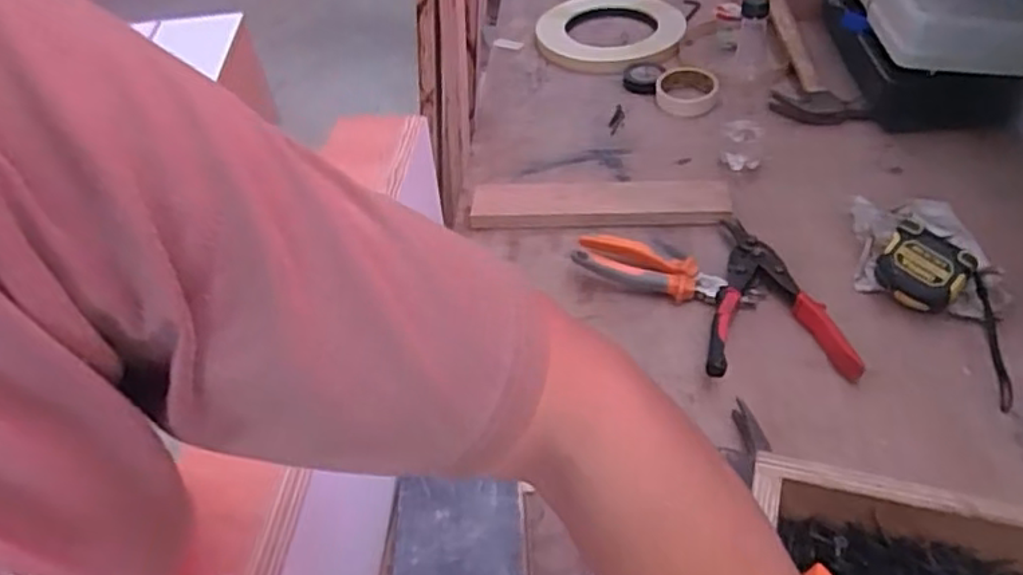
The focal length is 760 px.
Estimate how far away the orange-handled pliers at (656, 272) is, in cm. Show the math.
Opposite edges: (575, 244), (718, 295)
Real size across the view: about 16.0 cm
Size in pixels = sqrt((718 - 575)^2 + (295 - 244)^2) = 152 px
Depth = focal length * real size / size in pixels = 760 * 16.0 / 152 = 80.0 cm
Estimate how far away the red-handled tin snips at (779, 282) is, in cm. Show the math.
Opposite edges: (722, 220), (722, 377)
Real size across the view: about 15.8 cm
Size in pixels = 377 - 220 = 157 px
Depth = focal length * real size / size in pixels = 760 * 15.8 / 157 = 76.5 cm
